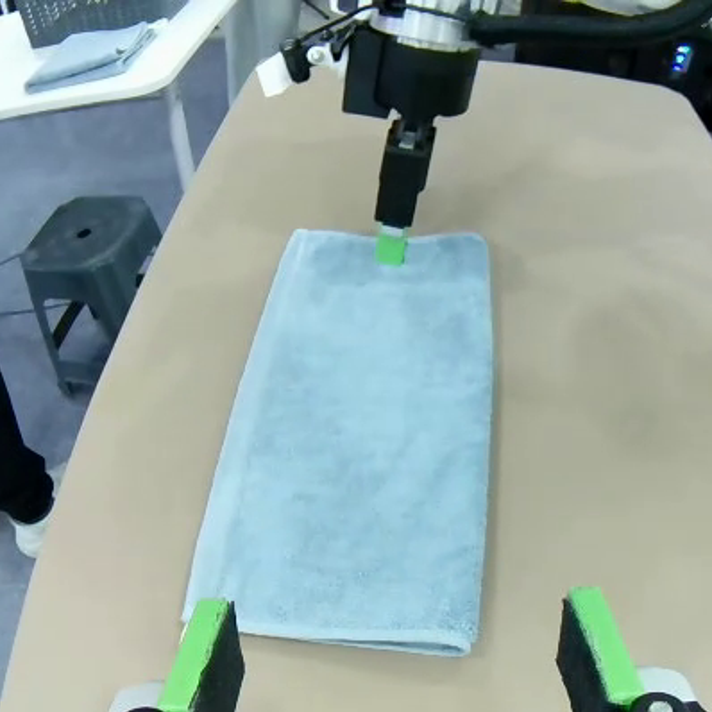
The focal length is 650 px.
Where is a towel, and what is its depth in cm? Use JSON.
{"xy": [356, 449], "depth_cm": 42.5}
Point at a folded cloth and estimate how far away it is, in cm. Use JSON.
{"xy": [93, 59], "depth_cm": 75.1}
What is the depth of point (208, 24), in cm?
90.2
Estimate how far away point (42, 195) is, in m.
2.060
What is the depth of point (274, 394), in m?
0.450
